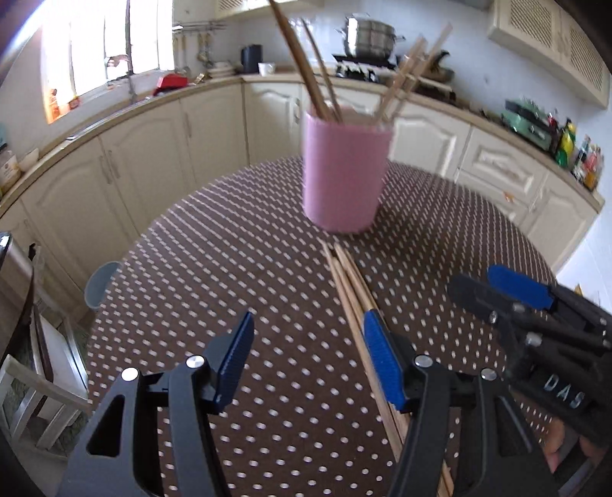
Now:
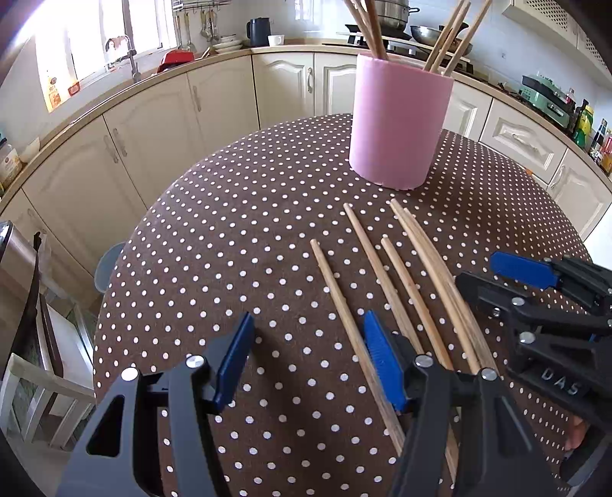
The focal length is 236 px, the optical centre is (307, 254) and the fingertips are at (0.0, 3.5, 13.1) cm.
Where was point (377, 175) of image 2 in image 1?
[324, 221]
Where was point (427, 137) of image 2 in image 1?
[368, 187]
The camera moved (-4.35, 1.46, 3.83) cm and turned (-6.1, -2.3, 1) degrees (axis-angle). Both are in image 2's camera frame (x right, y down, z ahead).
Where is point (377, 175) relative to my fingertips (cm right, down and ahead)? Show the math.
In image 1: (324, 221)
Lens distortion: too large to triangulate
Estimated depth ≈ 19.2 cm
Right of the camera ≈ 6.2 cm
Down from the camera ≈ -6.9 cm
Offset = (right, down, depth) - fingertips = (6.2, -6.9, 19.2) - (0.0, 3.5, 13.1) = (6.2, -10.4, 6.1) cm
Would the fingertips close on that exact spot? no
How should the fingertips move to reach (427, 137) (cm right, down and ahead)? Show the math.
In image 1: (368, 187)
Lens distortion: too large to triangulate
Estimated depth ≈ 15.6 cm
Right of the camera ≈ 9.8 cm
Down from the camera ≈ -9.5 cm
Offset = (right, down, depth) - fingertips = (9.8, -9.5, 15.6) - (0.0, 3.5, 13.1) = (9.8, -13.0, 2.5) cm
Would the fingertips close on that exact spot? no
